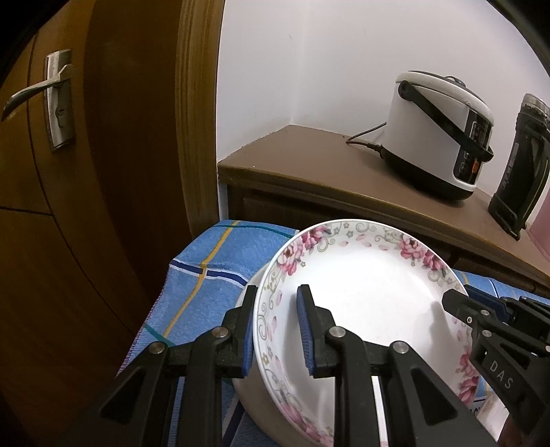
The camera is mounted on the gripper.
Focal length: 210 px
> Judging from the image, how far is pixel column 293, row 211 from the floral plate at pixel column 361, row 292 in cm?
16.0
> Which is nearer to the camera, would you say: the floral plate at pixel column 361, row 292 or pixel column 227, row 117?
floral plate at pixel column 361, row 292
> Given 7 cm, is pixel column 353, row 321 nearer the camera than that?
No
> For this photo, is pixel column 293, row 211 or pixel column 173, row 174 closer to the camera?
pixel column 173, row 174
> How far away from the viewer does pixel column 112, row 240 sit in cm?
31.6
